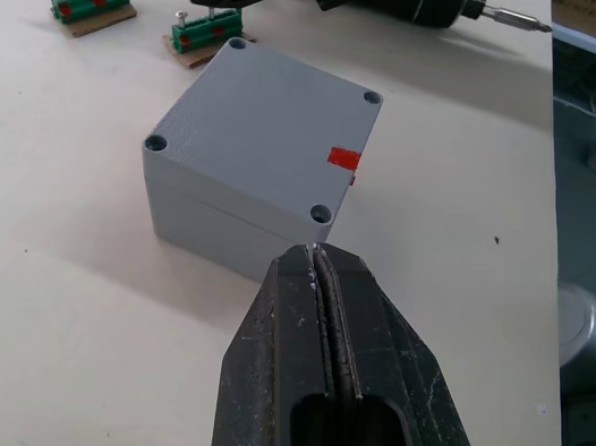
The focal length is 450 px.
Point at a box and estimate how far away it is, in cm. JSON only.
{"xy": [252, 156], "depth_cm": 15.9}
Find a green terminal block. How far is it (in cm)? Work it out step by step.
Location: (206, 31)
Opposite edges: (172, 41), (241, 21)
Size in pixels = sqrt((241 - 172)^2 + (41 - 21)^2) = 72 px
Real size: about 4.4 cm
Distance = focal length * real size / size in pixels = 450 * 4.4 / 72 = 27.5 cm
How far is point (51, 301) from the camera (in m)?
0.176
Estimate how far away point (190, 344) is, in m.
0.176
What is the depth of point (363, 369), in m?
0.060
